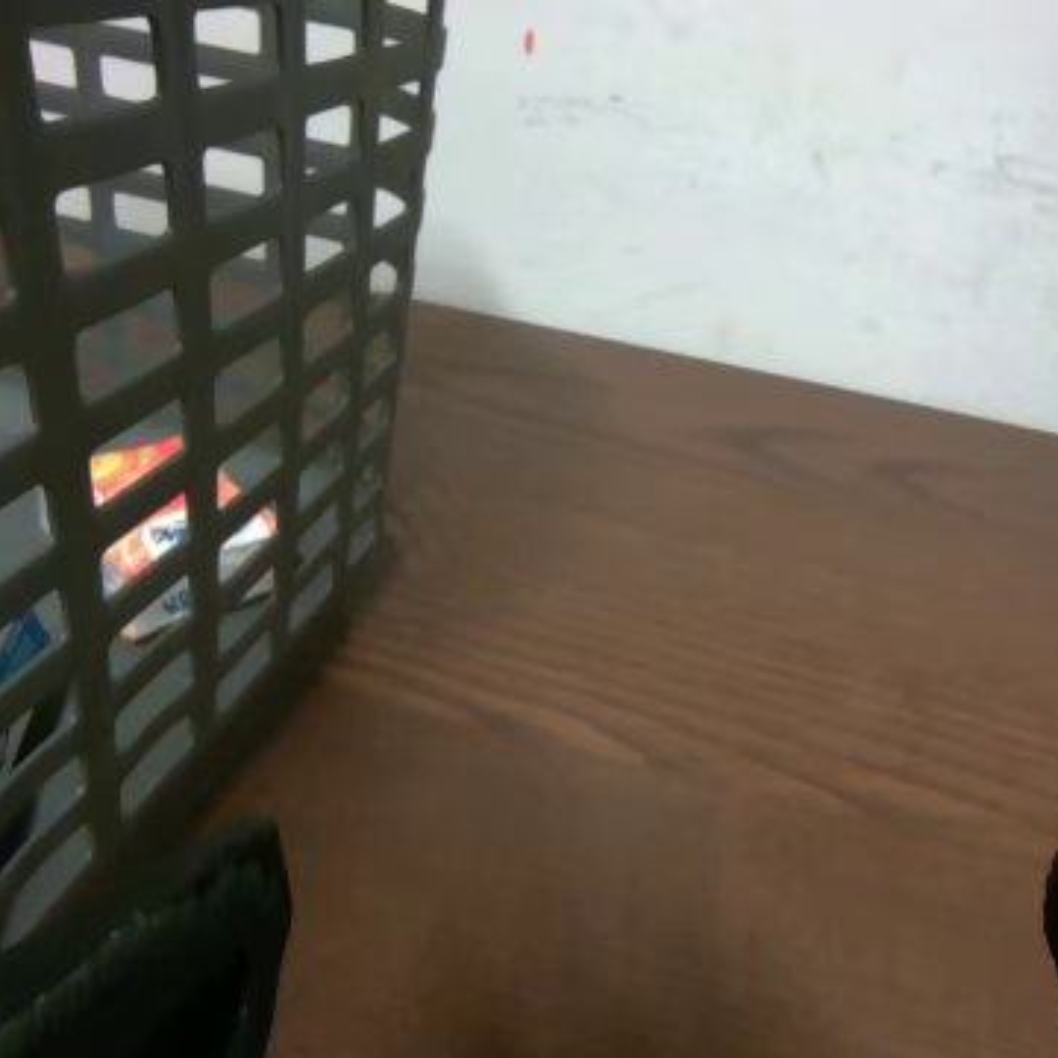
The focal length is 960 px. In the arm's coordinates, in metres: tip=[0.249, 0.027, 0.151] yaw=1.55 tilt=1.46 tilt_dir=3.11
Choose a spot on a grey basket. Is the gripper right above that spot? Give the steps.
Grey basket: pixel (63, 318)
Spot straight below the gripper: below the image
Gap right in the image ≈ -0.091 m
Gap up in the image ≈ 0.071 m
Image right, in the arm's axes = (cos(yaw), sin(yaw)) = (cos(1.55), sin(1.55)) = (0.021, 1.000)
Image up, in the arm's axes = (-sin(yaw), cos(yaw)) = (-1.000, 0.021)
Move = gap right · image right + gap up · image up = -0.091 · (0.021, 1.000) + 0.071 · (-1.000, 0.021) = (-0.073, -0.090) m
Target = tip + move = (0.249, 0.027) + (-0.073, -0.090) = (0.176, -0.063) m
Distance to move = √((-0.073)² + (-0.090)²) = 0.116 m
Lined up (within 0.02 m)? 0.116 ≥ 0.02, so no
